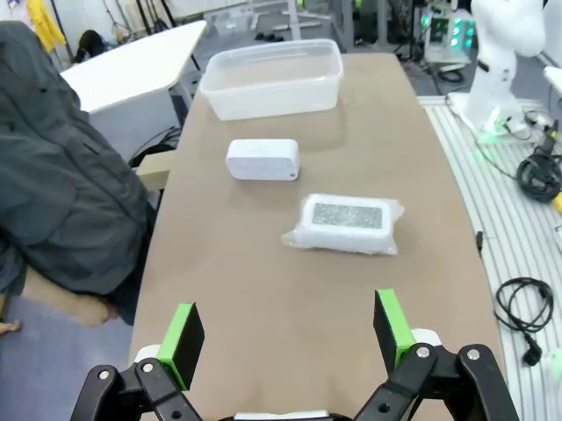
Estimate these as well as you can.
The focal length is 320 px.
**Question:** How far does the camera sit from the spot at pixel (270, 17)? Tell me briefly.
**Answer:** Close to 3.31 m.

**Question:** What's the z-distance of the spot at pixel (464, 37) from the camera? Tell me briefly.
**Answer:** Around 2.11 m.

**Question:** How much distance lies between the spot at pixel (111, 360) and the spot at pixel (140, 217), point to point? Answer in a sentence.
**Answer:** It comes to 1.16 m.

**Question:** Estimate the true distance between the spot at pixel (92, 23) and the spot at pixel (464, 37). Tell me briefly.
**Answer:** ~4.08 m

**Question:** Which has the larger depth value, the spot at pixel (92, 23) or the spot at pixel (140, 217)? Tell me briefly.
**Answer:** Farther: the spot at pixel (92, 23)

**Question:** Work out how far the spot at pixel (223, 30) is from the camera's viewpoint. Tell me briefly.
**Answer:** Looks like 3.14 m.

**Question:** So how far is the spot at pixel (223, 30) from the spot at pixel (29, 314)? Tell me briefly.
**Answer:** About 3.32 m.

